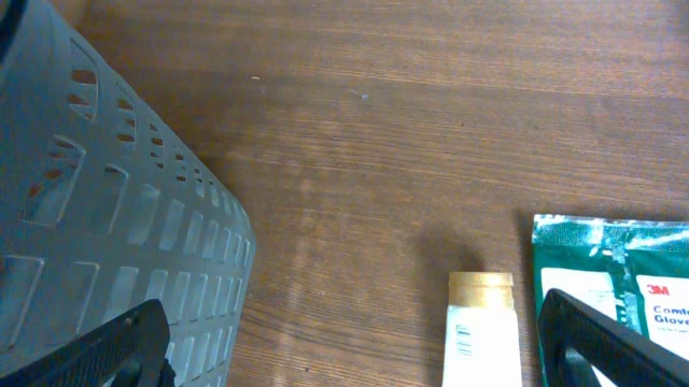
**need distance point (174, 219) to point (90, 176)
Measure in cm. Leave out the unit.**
5.9

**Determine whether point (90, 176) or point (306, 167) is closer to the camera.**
point (90, 176)

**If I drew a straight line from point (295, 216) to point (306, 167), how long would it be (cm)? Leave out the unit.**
5.2

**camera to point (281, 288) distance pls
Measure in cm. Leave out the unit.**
32.4

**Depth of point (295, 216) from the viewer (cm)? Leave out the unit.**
34.4

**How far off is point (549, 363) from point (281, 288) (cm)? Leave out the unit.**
26.8

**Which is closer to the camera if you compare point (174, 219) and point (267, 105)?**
point (174, 219)

